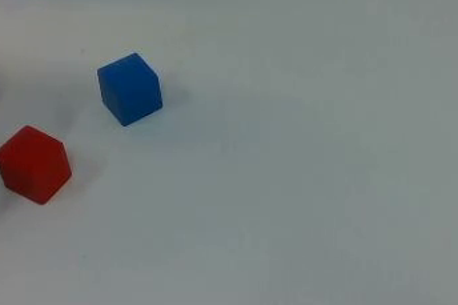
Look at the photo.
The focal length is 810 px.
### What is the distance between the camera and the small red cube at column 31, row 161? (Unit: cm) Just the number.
46.3

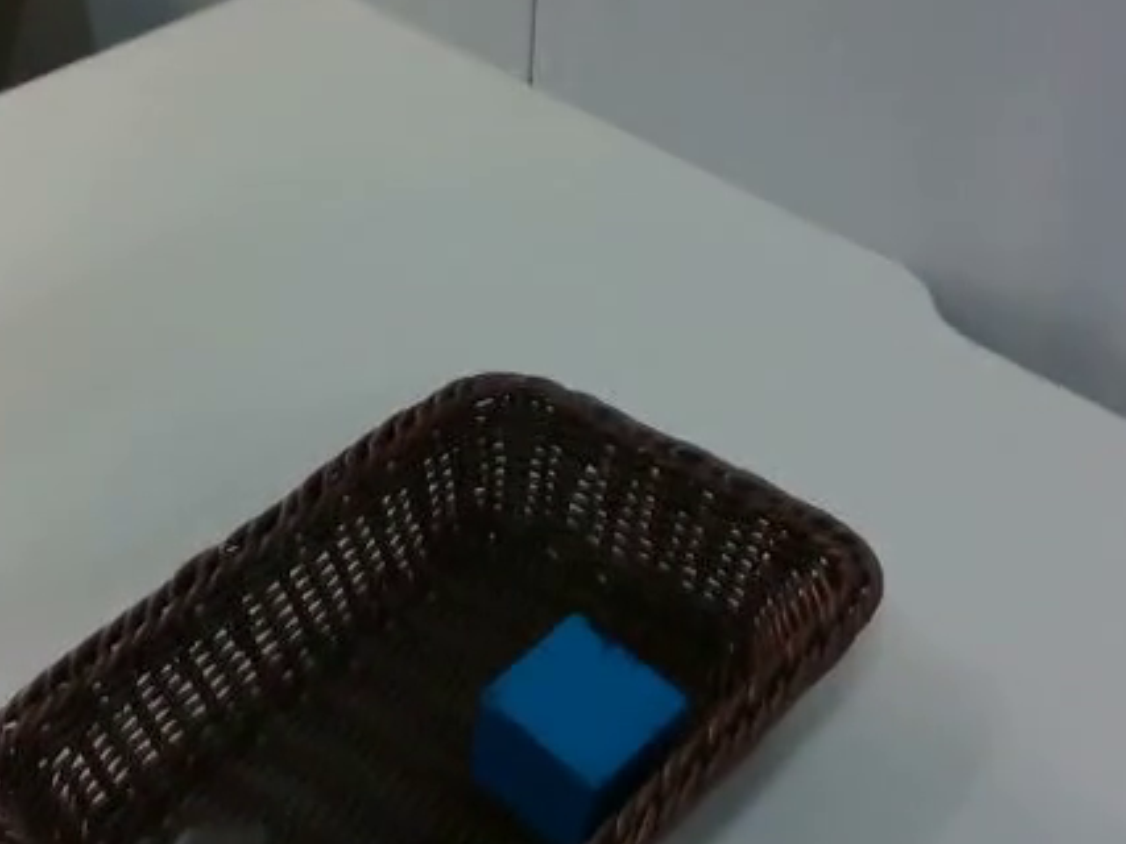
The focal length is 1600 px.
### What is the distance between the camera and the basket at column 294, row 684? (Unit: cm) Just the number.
60.3

